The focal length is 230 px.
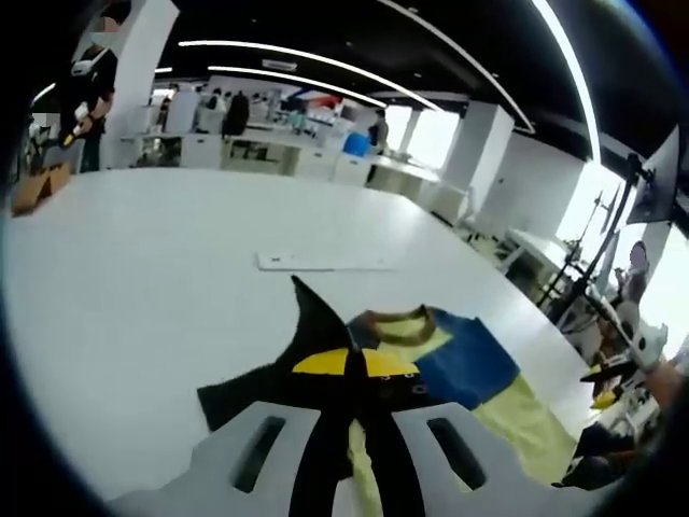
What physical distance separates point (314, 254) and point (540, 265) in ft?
8.557

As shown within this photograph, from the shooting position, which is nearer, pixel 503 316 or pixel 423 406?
pixel 423 406

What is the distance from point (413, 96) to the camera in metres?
4.590

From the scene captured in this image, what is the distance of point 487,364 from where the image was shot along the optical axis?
11.21 inches

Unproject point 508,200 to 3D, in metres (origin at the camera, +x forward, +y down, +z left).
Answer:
(3.943, -1.099, -3.264)

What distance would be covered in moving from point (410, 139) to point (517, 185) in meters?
2.968

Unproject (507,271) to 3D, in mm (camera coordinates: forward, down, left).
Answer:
(2238, 223, -1797)

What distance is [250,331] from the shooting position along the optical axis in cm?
24.9

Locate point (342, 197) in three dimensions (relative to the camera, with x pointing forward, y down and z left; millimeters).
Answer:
(813, -200, 41)

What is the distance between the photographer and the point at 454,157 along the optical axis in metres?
3.993

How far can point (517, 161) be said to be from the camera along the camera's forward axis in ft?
12.160

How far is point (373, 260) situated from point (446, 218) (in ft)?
11.401

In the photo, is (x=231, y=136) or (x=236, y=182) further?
(x=231, y=136)

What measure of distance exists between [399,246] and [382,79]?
5.359m

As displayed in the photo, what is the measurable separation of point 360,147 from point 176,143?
2081 millimetres

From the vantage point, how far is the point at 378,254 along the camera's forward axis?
51.9 cm

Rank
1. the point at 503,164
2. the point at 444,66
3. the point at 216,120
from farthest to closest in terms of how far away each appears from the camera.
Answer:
the point at 503,164 > the point at 444,66 > the point at 216,120

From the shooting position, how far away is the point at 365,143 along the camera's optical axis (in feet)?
7.799

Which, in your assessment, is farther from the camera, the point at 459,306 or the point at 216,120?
the point at 216,120

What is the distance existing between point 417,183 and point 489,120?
231.9 centimetres

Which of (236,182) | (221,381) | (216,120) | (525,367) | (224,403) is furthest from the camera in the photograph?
(216,120)

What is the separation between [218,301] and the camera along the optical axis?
26.7cm

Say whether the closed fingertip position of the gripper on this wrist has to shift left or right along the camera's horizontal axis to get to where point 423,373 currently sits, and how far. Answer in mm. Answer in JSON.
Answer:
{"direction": "right", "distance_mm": 92}

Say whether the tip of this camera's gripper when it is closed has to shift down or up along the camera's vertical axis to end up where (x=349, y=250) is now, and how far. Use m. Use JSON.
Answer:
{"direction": "up", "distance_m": 0.056}

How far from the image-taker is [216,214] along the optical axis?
455mm

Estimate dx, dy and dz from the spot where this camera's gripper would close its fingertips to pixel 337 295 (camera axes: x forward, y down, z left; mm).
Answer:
(235, 17, 24)

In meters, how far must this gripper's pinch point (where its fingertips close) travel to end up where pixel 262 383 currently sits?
0.140
